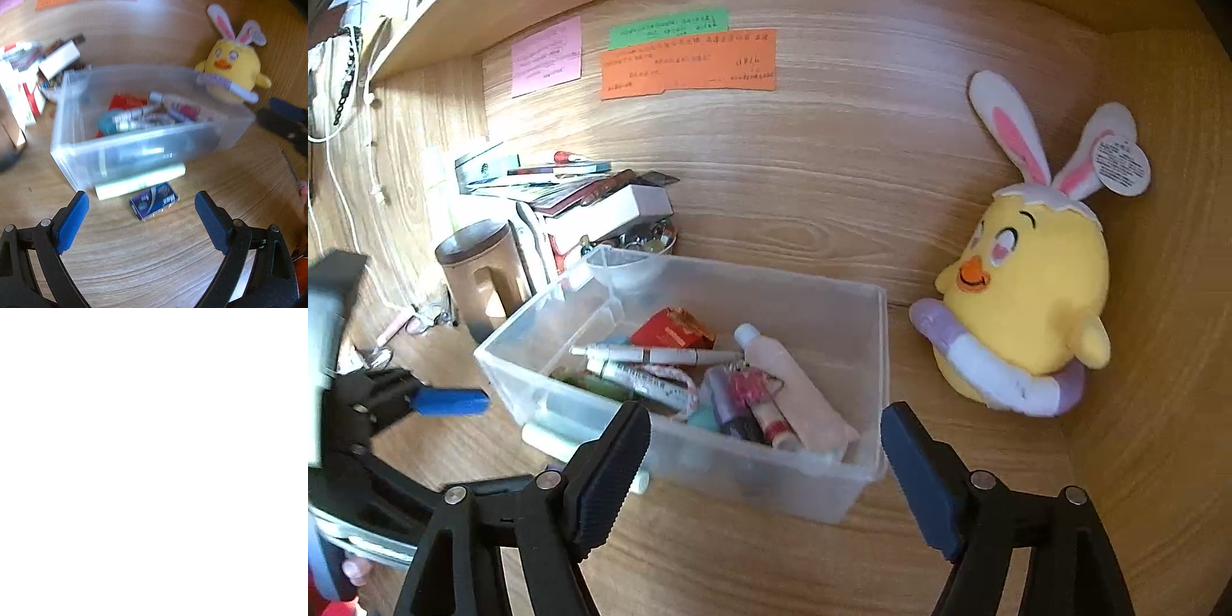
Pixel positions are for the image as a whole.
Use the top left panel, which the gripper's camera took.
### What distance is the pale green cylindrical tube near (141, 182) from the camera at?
Approx. 15.5 cm

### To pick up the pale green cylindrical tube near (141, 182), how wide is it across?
Approx. 1.7 cm

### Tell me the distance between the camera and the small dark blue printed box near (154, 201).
Approx. 14.9 cm

